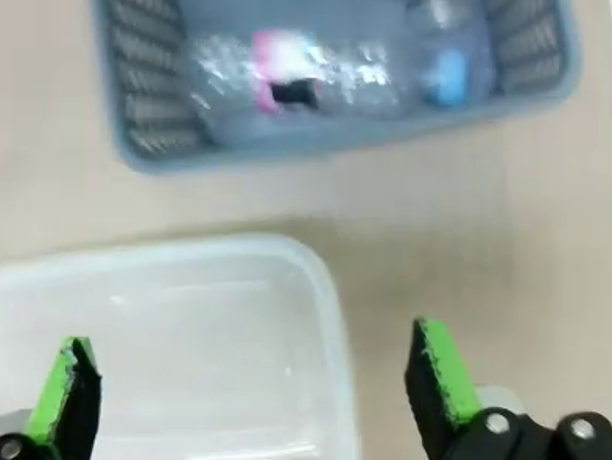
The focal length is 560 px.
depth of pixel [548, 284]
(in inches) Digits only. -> 14.2
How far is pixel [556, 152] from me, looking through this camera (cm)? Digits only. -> 34.7
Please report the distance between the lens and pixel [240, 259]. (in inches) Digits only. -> 14.6
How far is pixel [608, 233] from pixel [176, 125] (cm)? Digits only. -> 29.4
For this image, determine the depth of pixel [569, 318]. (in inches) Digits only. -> 14.4
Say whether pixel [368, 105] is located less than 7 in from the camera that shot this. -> no
